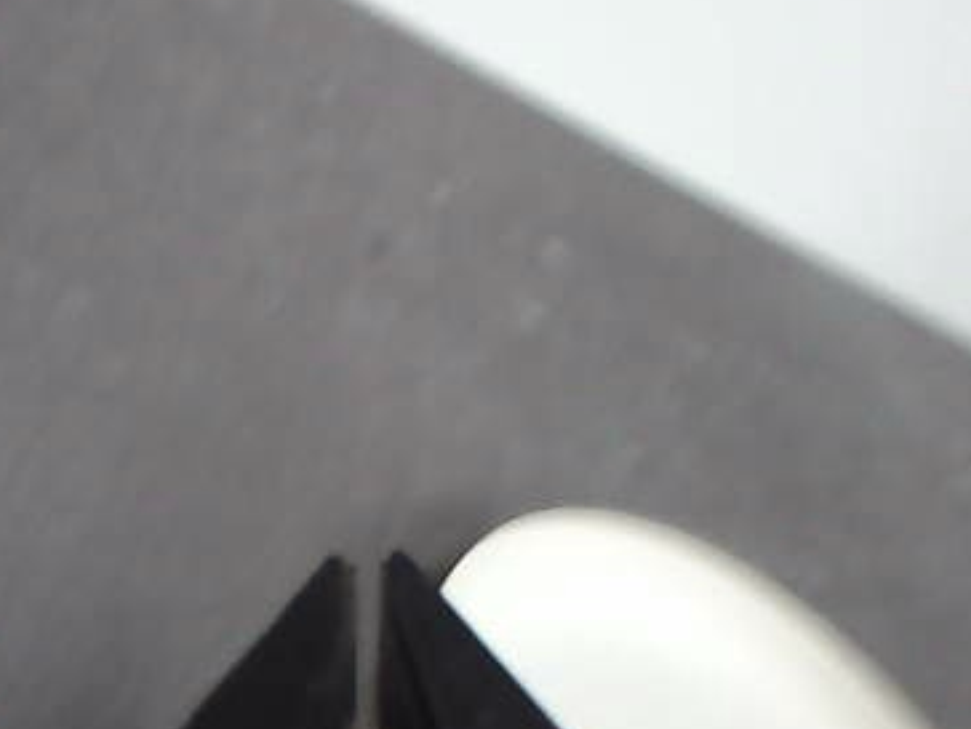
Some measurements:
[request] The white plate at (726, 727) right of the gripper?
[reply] yes
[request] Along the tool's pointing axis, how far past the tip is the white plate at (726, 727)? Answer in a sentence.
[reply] The forward offset of the white plate at (726, 727) from the gripper's fingertips along the gripper's axis is 19.2cm.
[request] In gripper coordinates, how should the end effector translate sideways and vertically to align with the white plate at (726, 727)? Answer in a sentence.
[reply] To line the gripper up with the white plate at (726, 727) in its own frame, it should move 10.6cm to the right and 17.7cm down.
